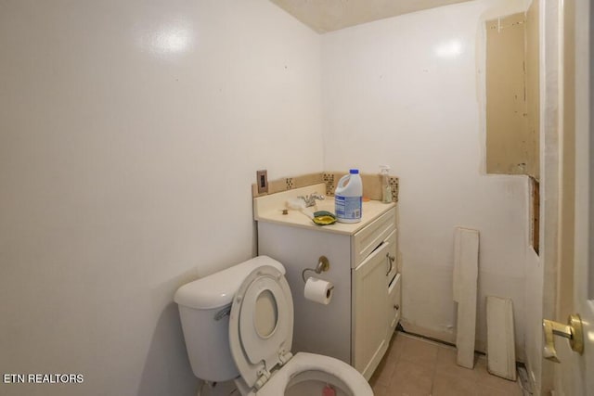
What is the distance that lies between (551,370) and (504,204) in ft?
2.88

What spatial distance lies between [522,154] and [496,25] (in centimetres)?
72

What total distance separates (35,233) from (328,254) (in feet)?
3.46

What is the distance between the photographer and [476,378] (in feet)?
5.42

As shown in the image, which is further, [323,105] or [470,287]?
[323,105]

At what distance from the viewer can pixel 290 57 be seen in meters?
1.85

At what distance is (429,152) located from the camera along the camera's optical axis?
6.11ft

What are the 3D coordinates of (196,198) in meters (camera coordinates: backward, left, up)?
(-1.29, 0.44, 0.00)

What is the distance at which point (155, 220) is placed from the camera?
44.9 inches

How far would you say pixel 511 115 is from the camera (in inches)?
63.8

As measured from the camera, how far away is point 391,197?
1.97 metres

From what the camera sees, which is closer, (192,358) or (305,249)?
(192,358)

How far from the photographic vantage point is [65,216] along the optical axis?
2.96 feet

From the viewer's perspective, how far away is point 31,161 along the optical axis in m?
0.83

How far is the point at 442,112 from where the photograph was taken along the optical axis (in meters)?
1.80

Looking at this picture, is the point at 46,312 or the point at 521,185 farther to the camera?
the point at 521,185

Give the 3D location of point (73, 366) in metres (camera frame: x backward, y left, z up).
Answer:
(-0.93, 0.70, -0.53)

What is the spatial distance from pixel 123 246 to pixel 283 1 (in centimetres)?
152

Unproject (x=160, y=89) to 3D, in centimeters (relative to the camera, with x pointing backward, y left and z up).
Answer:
(-113, 52, 42)

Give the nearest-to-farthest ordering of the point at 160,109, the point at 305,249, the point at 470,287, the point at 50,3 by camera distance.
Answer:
the point at 50,3, the point at 160,109, the point at 305,249, the point at 470,287

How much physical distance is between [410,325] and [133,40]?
2219 millimetres

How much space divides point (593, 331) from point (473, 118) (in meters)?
1.51

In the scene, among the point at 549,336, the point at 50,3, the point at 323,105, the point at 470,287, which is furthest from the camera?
the point at 323,105
